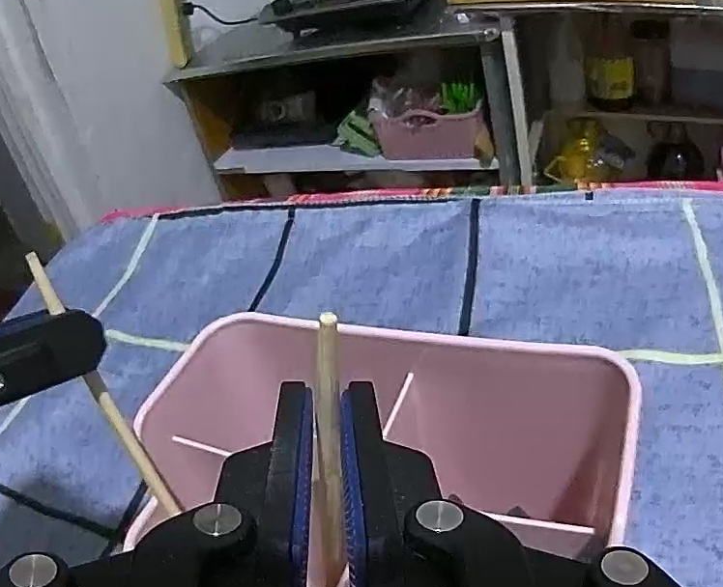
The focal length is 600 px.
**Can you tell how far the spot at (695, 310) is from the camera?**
approximately 13.2 inches

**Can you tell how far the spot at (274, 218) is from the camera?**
approximately 20.3 inches

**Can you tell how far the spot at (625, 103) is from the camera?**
approximately 48.6 inches

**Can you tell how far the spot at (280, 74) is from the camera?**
approximately 52.0 inches

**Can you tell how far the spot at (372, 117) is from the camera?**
approximately 45.9 inches

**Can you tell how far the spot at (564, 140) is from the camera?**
approximately 52.1 inches

